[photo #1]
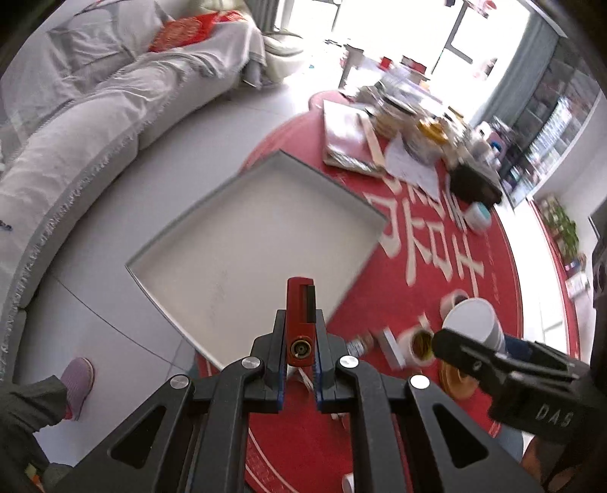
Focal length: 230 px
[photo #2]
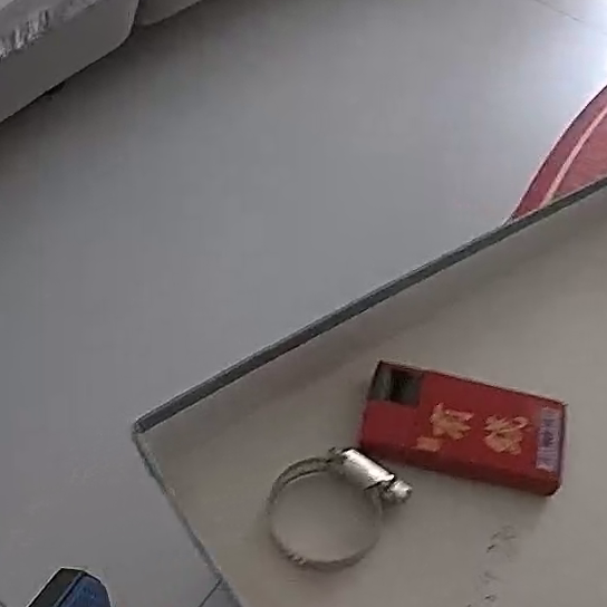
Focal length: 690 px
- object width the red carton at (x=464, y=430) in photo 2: 0.034 m
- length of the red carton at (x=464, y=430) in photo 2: 0.069 m
